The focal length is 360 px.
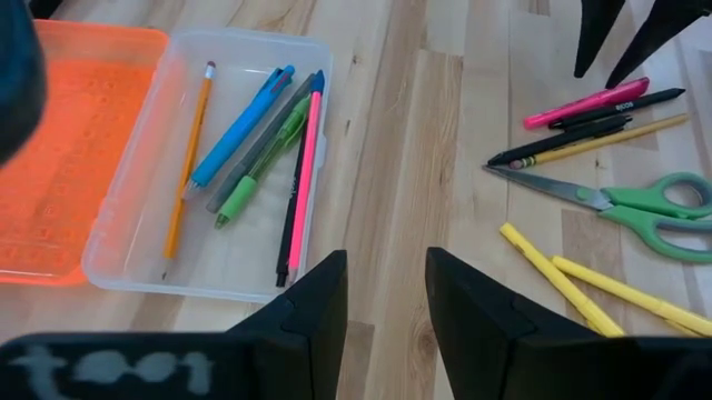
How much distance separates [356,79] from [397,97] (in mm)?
42

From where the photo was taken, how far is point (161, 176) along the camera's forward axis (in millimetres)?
274

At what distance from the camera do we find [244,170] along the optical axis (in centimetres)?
27.2

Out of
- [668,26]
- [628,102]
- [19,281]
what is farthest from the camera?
[628,102]

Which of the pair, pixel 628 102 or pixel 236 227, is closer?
pixel 236 227

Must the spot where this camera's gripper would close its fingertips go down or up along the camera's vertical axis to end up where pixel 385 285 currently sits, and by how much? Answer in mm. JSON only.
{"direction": "down", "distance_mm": 38}

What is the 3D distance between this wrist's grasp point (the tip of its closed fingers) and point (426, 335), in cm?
15.2

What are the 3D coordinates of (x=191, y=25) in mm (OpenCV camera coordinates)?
(-163, -175, 350)

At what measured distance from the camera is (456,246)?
0.877 ft

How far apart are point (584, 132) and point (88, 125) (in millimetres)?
417

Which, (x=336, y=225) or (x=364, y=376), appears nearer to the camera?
(x=364, y=376)

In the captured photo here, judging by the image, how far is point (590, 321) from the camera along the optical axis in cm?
24.4

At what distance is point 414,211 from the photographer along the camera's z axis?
0.278 m

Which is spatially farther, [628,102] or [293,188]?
[628,102]

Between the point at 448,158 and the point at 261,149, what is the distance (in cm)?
15.2

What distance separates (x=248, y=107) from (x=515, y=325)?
0.904ft

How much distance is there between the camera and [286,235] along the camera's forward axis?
0.258 m

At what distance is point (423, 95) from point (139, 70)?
0.256m

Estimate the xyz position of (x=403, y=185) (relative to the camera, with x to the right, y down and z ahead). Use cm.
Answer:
(3.6, -1.5, 28.7)

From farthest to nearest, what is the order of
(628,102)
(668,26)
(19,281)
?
(628,102)
(668,26)
(19,281)

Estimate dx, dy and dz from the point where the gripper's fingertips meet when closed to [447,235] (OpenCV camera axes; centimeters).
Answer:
(5.7, 0.5, 16.1)

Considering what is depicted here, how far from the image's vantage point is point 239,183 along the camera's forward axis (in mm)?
266

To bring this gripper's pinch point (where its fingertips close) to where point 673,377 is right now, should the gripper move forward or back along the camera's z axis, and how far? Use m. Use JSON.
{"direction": "back", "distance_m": 0.073}

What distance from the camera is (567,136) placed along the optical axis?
0.305m

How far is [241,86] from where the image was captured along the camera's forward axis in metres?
0.316

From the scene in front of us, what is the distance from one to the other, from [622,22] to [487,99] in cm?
19.7

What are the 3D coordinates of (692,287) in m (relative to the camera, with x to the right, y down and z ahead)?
(0.245, 0.062, 0.262)
